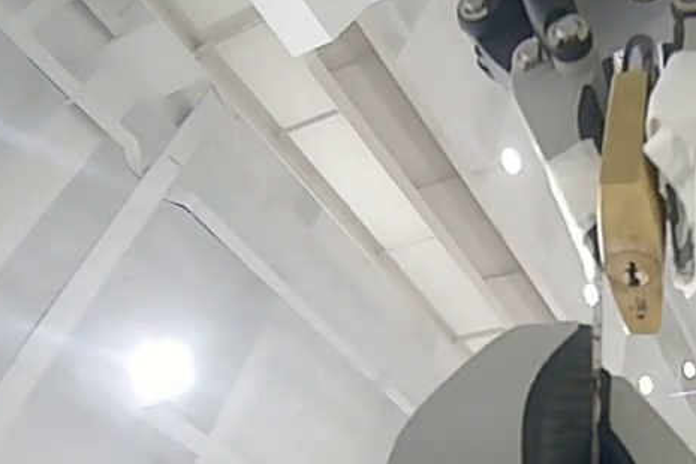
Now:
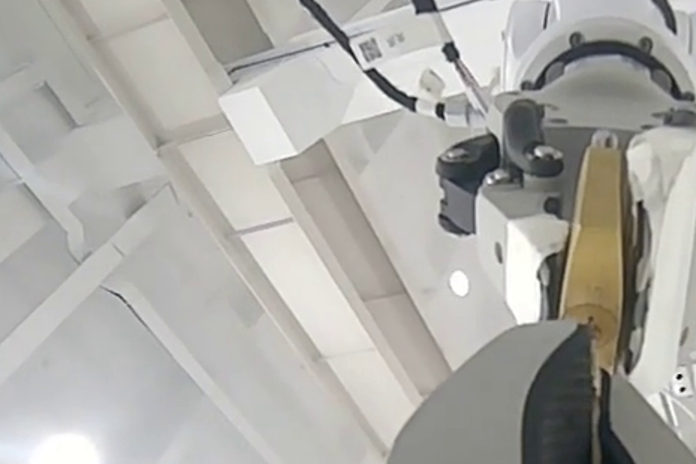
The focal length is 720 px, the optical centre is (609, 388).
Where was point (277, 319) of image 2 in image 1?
[336, 215]
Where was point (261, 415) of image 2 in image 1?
[333, 312]
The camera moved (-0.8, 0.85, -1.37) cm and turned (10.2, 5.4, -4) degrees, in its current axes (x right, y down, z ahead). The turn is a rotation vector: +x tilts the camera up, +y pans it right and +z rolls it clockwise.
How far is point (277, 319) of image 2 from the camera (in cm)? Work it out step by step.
In image 1: (336, 215)
Lens distortion: small
With the camera's turn undone = (336, 215) rotated by (-10.2, -5.4, 4) degrees = (273, 321)
Parallax in x = 273 - 277 = -4 px, too small to triangulate
Estimated depth ≈ 368.5 cm
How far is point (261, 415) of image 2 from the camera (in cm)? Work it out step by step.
In image 1: (333, 312)
Lens distortion: small
With the camera's turn undone = (333, 312) rotated by (-10.2, -5.4, 4) degrees = (255, 418)
Parallax in x = 255 - 261 = -6 px, too small to triangulate
Estimated depth ≈ 344.2 cm
